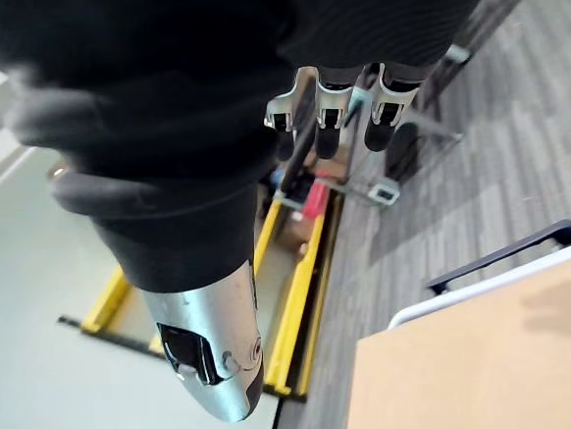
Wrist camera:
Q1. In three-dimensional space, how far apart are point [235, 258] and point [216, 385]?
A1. It's about 55 mm.

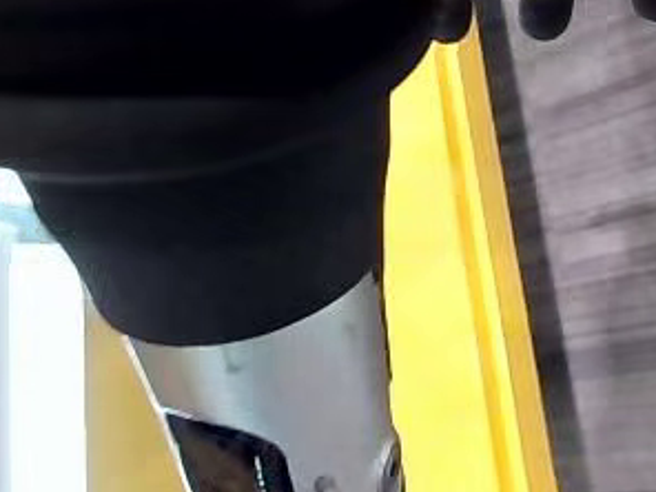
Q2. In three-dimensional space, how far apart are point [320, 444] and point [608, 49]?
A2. It's about 644 mm.

